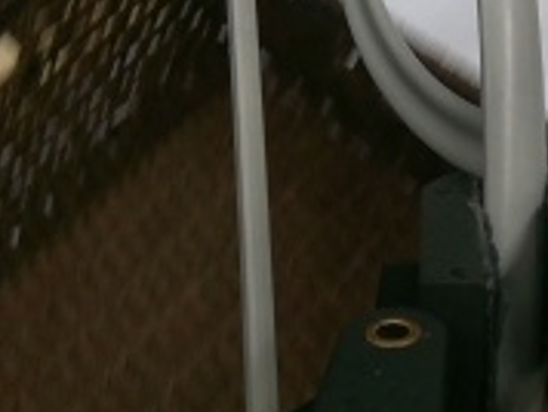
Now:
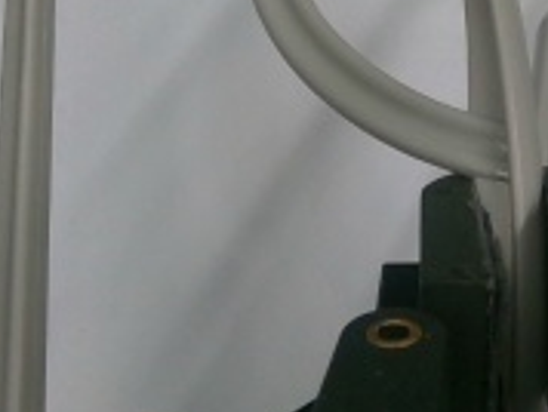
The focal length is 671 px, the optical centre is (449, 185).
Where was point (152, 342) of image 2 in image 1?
out of view
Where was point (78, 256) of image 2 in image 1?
out of view
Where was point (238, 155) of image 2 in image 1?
out of view
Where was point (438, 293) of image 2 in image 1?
on the gripper
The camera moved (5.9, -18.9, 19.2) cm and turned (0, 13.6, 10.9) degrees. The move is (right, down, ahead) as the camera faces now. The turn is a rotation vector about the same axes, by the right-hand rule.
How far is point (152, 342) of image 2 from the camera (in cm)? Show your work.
Match in image 1: out of view, so can't triangulate
Depth ≈ 21.4 cm
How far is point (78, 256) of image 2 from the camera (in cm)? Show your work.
Match in image 1: out of view, so can't triangulate
Depth ≈ 22.6 cm
